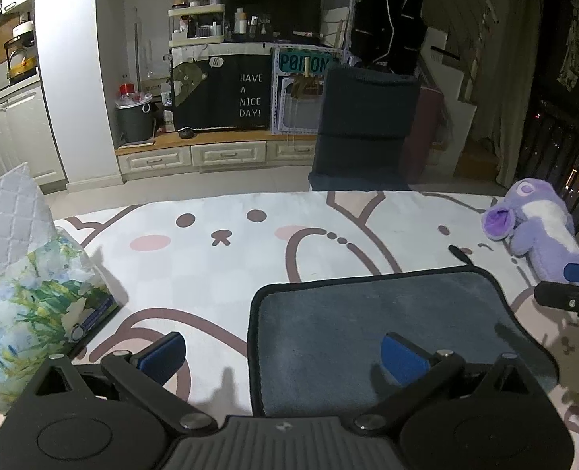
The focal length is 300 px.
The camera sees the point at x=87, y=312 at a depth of 20.9 cm.
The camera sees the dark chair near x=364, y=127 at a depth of 100.9 cm.
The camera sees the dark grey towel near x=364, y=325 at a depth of 24.8 cm.
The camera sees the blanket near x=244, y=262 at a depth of 30.8 cm.
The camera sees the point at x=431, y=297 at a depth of 28.1 cm.
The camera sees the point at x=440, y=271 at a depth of 31.6 cm.
